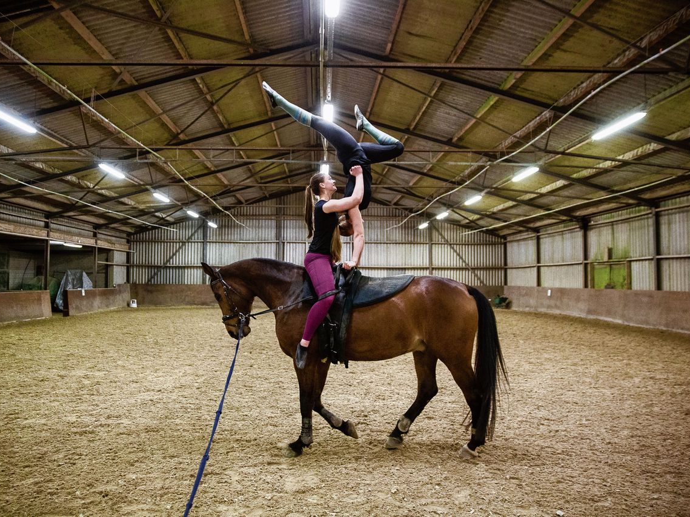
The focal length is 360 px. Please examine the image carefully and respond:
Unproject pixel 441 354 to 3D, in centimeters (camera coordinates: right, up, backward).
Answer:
(85, -85, -320)

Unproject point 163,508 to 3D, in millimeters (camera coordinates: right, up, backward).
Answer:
(-1191, -1636, -2277)

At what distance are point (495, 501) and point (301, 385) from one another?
1639 millimetres

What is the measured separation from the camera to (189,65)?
611 centimetres

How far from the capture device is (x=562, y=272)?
18.5 metres

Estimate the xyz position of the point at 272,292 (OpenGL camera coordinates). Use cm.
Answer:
(-71, -33, -342)

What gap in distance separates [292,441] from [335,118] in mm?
12322

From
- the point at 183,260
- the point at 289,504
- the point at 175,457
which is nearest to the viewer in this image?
the point at 289,504

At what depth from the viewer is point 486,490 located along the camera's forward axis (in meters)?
2.64

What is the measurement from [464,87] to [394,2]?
3.01m

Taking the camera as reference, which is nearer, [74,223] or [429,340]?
[429,340]

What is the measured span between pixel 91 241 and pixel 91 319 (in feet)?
19.6

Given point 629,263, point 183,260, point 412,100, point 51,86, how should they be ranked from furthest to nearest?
point 183,260
point 629,263
point 412,100
point 51,86

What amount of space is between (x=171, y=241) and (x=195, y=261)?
2010 millimetres

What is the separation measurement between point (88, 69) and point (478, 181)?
14379 mm

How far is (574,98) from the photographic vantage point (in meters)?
8.42

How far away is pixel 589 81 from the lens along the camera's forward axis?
311 inches

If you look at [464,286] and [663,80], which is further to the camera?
[663,80]

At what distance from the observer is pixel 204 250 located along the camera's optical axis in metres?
21.3

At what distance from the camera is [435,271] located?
22.2 meters

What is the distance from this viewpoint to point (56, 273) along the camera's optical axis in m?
19.2

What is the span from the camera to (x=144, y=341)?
29.3ft

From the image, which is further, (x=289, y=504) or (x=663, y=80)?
(x=663, y=80)
